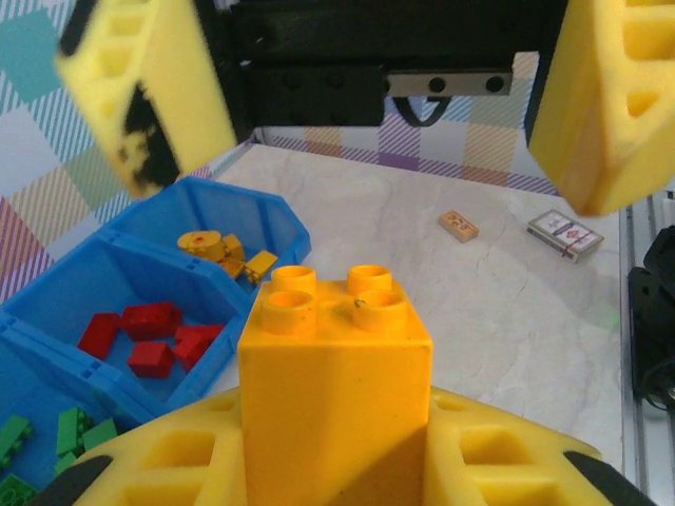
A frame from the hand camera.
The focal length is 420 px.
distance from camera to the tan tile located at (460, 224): 64.6 centimetres
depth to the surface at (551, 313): 52.6 centimetres
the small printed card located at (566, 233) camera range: 60.2 centimetres
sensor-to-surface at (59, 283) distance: 50.9 centimetres
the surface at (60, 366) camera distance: 39.9 centimetres
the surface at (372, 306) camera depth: 6.8 centimetres
